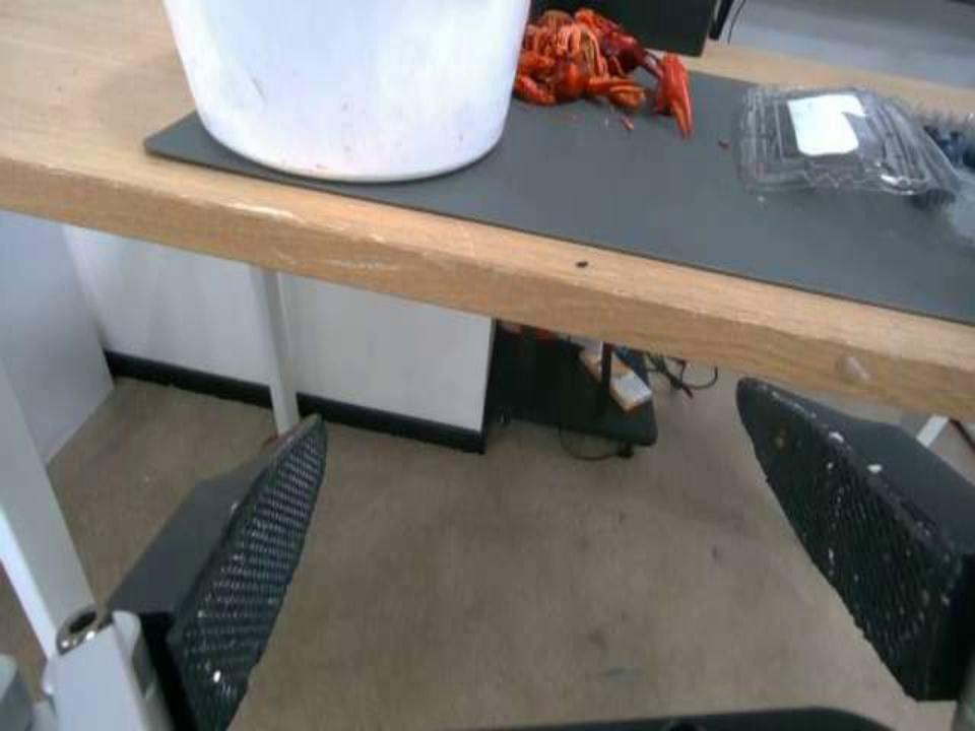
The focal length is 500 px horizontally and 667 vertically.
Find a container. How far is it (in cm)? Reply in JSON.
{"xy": [336, 89], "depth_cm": 21.5}
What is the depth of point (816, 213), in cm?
30.3
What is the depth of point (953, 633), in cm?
6.6
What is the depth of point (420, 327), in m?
1.045
